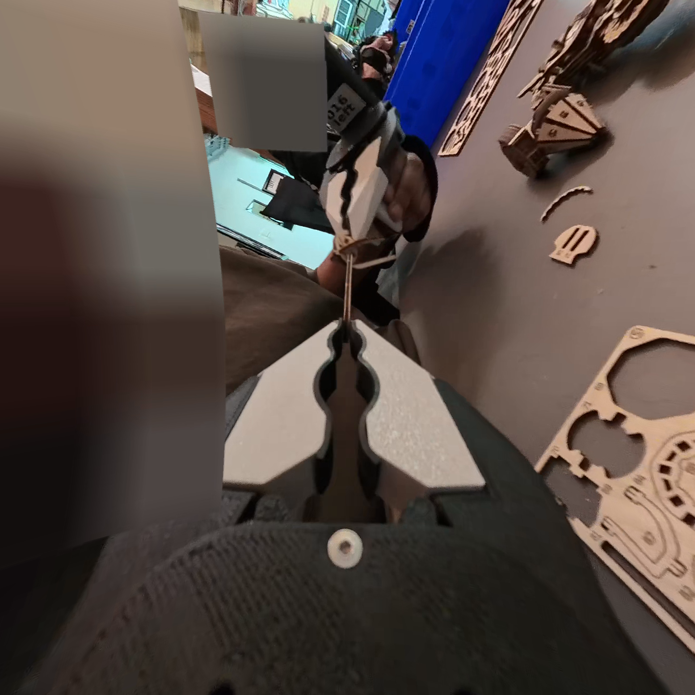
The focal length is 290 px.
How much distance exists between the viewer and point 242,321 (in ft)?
0.977

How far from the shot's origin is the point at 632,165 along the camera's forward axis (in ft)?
0.528

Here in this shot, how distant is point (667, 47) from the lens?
16.6 cm

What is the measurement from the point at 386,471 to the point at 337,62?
0.315 meters

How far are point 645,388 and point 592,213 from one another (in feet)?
0.371

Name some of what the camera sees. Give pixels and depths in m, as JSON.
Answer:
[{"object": "small wooden assembly", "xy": [351, 246], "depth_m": 0.202}]

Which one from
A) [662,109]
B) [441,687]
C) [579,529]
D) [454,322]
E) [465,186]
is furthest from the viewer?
[465,186]

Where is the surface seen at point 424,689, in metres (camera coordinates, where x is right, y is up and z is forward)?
(0.010, -0.043, 0.037)

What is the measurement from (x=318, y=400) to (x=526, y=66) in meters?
0.439

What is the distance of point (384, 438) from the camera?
74 mm

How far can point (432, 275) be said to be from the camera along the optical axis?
1.143 feet

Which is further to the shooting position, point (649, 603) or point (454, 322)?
point (454, 322)

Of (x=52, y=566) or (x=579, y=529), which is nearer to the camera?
(x=579, y=529)

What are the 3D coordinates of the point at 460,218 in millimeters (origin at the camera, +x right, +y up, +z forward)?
(129, 146, 331)

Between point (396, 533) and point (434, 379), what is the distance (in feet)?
0.169

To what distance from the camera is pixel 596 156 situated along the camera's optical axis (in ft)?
0.609

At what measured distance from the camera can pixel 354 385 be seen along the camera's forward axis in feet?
0.943

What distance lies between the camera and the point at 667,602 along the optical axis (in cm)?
9.6
